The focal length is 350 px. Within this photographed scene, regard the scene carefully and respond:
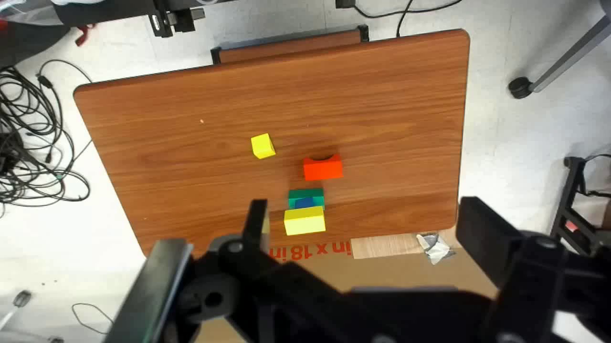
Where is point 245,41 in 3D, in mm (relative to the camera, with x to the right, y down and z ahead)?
(-209, -453, 1200)

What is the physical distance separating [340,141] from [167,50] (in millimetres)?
932

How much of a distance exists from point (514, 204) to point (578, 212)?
10.63 inches

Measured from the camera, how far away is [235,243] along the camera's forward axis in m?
0.114

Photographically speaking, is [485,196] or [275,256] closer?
[275,256]

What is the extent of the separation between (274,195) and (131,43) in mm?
950

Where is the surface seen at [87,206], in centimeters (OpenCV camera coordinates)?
(-96.2, 14.8, 154.0)

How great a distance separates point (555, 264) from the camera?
4.04 inches

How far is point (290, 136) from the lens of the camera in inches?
22.05

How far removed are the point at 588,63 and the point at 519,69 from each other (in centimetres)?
22.9

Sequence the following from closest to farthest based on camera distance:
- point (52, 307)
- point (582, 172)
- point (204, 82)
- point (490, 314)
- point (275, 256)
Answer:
1. point (490, 314)
2. point (204, 82)
3. point (275, 256)
4. point (582, 172)
5. point (52, 307)

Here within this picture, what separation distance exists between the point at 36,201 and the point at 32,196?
0.028 m

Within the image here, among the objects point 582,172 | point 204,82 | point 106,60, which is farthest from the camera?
point 582,172

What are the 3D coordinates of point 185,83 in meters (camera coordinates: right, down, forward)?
(-0.181, -0.135, 0.528)

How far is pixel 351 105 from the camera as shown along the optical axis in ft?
1.750

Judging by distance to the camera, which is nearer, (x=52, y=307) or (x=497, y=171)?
(x=497, y=171)

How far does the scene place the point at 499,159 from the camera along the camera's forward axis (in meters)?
1.396

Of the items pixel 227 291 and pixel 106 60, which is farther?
pixel 106 60

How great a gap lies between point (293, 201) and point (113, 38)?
103.4 cm

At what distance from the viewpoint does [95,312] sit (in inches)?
73.76

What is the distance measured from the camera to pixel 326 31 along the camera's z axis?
3.871 feet

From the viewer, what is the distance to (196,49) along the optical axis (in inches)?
47.95

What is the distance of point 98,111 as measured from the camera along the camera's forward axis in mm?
552
